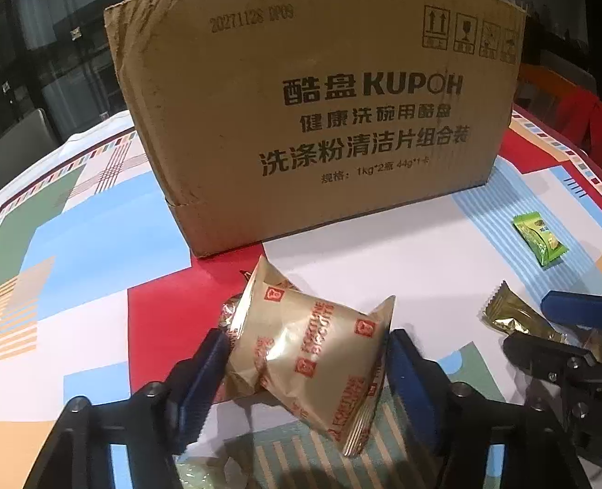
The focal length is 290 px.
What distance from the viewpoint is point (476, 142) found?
162 mm

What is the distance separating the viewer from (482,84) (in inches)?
4.99

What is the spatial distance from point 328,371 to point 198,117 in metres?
0.113

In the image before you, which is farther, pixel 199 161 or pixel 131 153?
pixel 131 153

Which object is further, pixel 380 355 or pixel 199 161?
pixel 199 161

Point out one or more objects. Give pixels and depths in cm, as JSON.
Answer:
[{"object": "pale green wrapped candy", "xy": [208, 478], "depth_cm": 8.6}, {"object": "cardboard box", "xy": [310, 98], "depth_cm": 11.7}]

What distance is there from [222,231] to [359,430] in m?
0.124

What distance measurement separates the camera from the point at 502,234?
0.556 ft

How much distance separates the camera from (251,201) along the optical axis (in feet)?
0.493

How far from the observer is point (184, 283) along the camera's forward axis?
6.48 inches

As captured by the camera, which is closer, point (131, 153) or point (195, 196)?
point (195, 196)

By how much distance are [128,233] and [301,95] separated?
175 millimetres

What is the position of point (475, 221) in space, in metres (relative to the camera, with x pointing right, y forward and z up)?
(0.126, 0.179, 0.019)

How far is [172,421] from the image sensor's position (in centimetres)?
6.2

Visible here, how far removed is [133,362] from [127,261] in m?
0.081

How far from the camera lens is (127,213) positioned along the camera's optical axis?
22.1cm

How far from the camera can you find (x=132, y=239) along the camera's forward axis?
0.197 metres

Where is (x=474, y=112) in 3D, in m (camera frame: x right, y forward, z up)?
(0.108, 0.142, 0.085)
